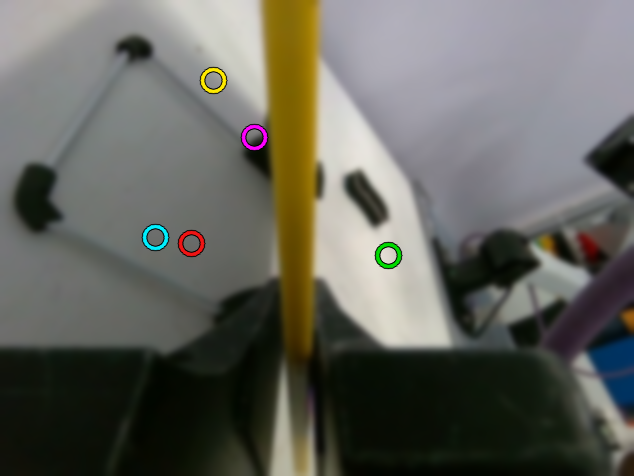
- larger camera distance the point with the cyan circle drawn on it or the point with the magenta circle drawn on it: the point with the magenta circle drawn on it
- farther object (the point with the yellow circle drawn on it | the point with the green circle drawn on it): the point with the green circle drawn on it
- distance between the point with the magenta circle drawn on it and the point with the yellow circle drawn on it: 5.4 cm
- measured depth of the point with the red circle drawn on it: 20.7 cm
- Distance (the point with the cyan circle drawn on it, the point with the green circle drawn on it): 34.4 cm
